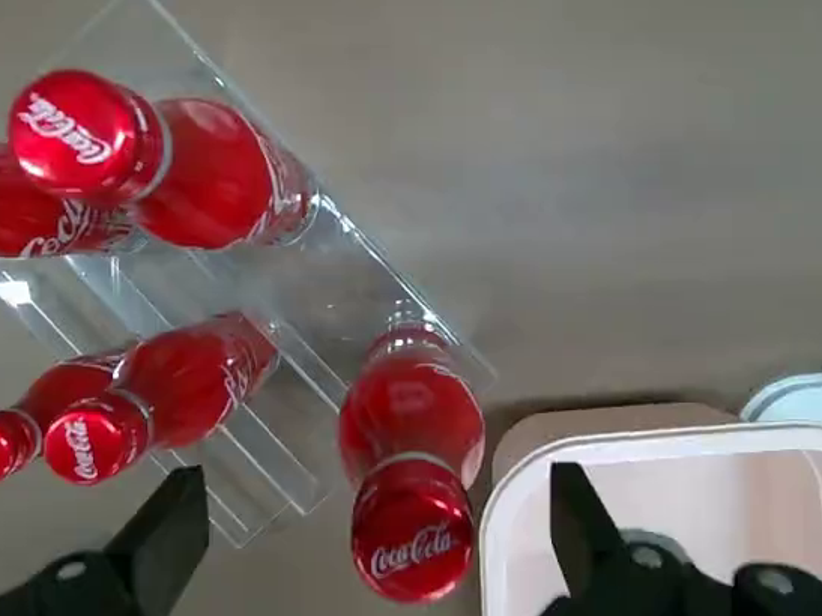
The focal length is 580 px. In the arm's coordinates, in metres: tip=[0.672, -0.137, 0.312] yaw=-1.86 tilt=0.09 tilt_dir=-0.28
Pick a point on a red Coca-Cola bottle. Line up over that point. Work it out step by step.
Red Coca-Cola bottle: pixel (184, 377)
Where the gripper would land: (383, 467)
Error right in the picture: about -0.089 m
Error up in the picture: about 0.006 m
Picture right, in the arm's axes = (cos(yaw), sin(yaw)) = (cos(-1.86), sin(-1.86)) = (-0.285, -0.958)
Picture up, in the arm's axes = (-sin(yaw), cos(yaw)) = (0.958, -0.285)
Move = error right * picture right + error up * picture up = -0.089 * (-0.285, -0.958) + 0.006 * (0.958, -0.285) = (0.031, 0.084) m
New position = tip + move = (0.672, -0.137) + (0.031, 0.084) = (0.703, -0.053) m
Distance to move = sqrt(0.031^2 + 0.084^2) = 0.090 m
Lined up to begin with (within 0.02 m)? 0.090 >= 0.02, so no
